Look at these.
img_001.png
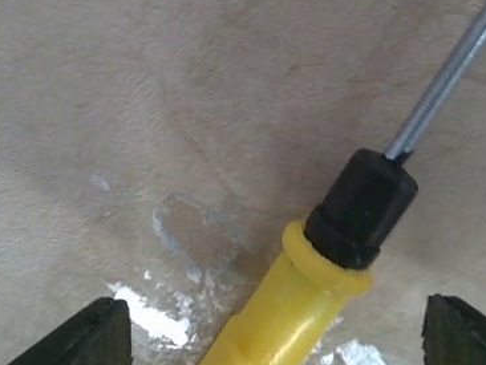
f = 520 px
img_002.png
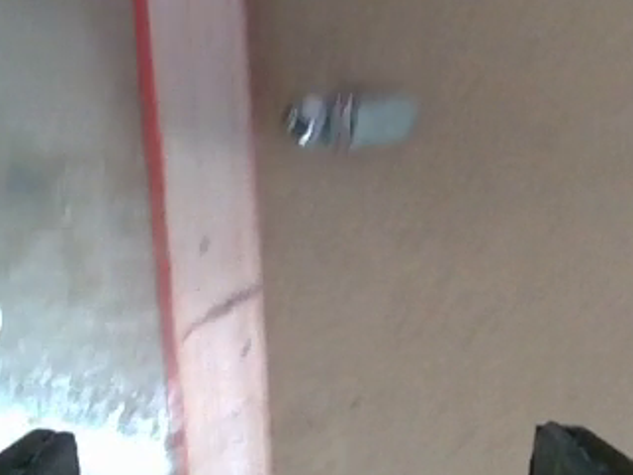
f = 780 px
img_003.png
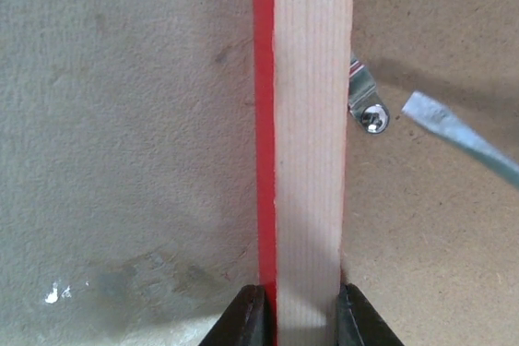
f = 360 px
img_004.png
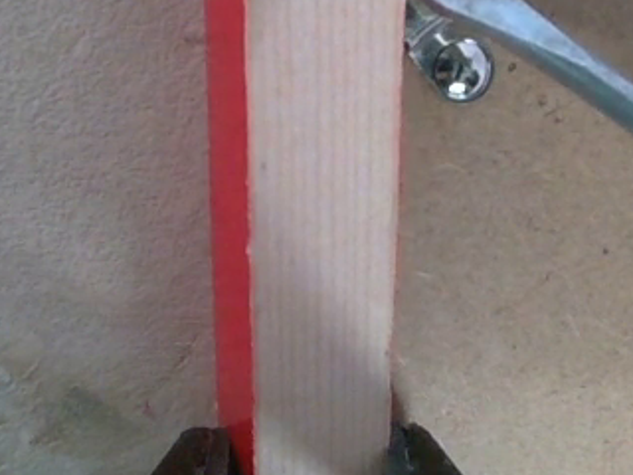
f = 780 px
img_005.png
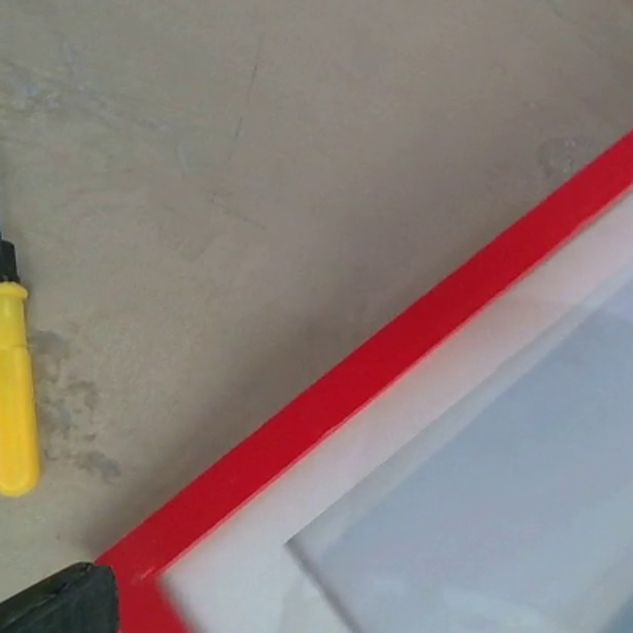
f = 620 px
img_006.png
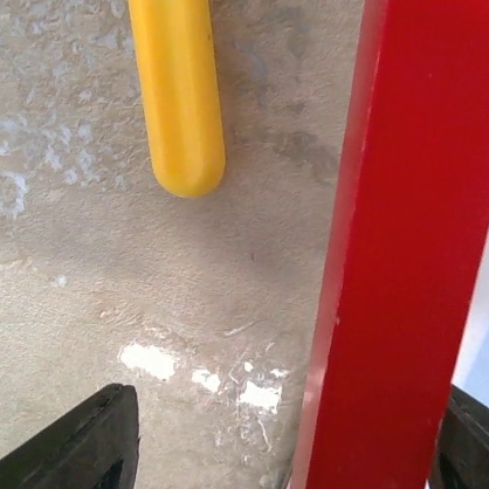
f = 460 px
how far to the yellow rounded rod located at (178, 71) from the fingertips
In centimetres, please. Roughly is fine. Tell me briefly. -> roughly 8 cm
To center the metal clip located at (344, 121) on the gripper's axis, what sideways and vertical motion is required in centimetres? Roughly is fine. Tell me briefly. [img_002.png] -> Roughly 1 cm to the right and 2 cm up.
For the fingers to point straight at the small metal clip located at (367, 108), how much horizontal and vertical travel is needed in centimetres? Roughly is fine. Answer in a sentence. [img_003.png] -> Move the gripper 2 cm to the right and 5 cm up.
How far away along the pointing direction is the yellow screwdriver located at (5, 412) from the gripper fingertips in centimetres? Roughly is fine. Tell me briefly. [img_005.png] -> 13 cm.
